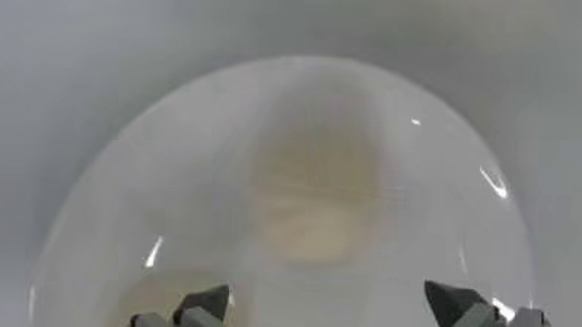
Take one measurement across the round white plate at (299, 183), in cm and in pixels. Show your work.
Actual size ≈ 28.7 cm
Edge pixels: (34, 310), (486, 147)
Apparent size = √((486 - 34)² + (310 - 147)²) = 480 px
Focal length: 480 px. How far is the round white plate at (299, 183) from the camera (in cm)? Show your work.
Distance = focal length · actual size / apparent size = 480 · 28.7 / 480 = 28.7 cm
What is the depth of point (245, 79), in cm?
27.2
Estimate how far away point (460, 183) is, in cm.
32.7
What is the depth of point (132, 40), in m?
0.276
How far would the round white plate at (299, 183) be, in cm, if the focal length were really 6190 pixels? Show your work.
Distance = focal length · actual size / apparent size = 6190 · 28.7 / 480 = 370.1 cm
